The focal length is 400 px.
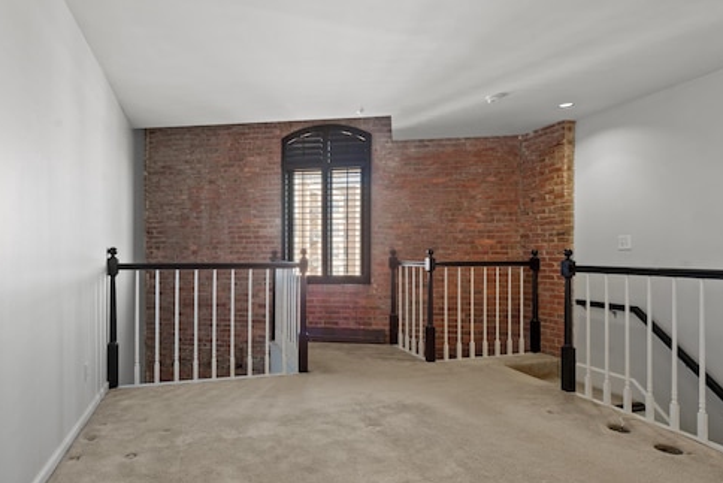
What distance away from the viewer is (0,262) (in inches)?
54.5

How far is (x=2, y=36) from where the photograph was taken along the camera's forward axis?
147 cm

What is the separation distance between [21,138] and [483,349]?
434 cm

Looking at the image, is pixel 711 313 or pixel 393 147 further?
pixel 393 147

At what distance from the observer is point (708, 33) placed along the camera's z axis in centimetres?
283

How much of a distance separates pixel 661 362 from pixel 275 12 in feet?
13.5

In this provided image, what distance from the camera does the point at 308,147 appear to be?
5.18 meters

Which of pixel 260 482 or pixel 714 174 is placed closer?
pixel 260 482

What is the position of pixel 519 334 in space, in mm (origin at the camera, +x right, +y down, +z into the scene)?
(1848, 1113, 4962)

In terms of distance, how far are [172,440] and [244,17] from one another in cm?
249

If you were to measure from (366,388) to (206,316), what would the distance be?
2629 mm

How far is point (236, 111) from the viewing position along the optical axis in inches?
160

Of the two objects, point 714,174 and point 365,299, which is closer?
point 714,174

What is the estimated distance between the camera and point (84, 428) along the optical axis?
2.23 metres

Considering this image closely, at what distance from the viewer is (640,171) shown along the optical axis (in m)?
4.02

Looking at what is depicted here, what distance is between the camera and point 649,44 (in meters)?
2.94

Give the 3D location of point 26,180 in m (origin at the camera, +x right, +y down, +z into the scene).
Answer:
(-1.44, -0.26, 1.62)

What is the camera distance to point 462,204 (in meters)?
5.08

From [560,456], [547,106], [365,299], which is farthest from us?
[365,299]

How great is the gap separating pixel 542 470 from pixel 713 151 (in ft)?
9.90

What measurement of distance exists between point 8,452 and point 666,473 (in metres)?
2.84

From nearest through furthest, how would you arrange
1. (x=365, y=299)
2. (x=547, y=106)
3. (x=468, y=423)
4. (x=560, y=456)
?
(x=560, y=456) < (x=468, y=423) < (x=547, y=106) < (x=365, y=299)

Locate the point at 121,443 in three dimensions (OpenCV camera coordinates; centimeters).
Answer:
(-131, 110, 205)
